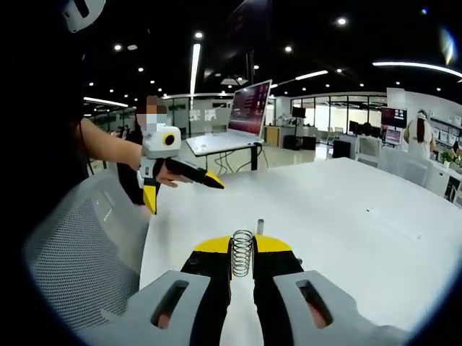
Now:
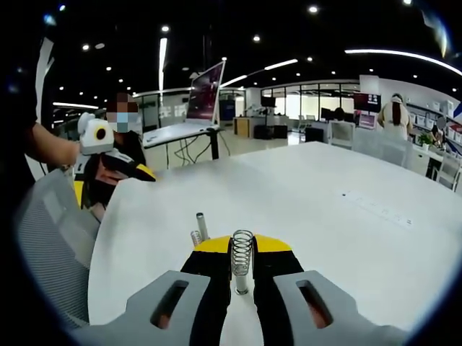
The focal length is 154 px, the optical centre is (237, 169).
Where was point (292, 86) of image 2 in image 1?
[322, 96]
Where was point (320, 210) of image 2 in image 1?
[348, 223]
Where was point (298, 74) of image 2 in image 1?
[327, 85]
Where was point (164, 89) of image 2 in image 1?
[195, 93]
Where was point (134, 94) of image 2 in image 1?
[165, 95]
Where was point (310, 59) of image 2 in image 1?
[339, 71]
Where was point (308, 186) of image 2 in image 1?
[339, 201]
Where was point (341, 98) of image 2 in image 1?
[369, 111]
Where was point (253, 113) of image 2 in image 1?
[283, 123]
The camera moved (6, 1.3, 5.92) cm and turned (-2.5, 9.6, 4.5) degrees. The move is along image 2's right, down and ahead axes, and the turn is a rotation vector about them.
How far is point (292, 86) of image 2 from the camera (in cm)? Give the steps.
Same point in image 1: (322, 96)
Lens distortion: too large to triangulate
Depth ≈ 501.9 cm
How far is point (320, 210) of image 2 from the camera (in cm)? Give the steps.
Same point in image 1: (348, 223)
Lens distortion: too large to triangulate
Depth ≈ 29.1 cm
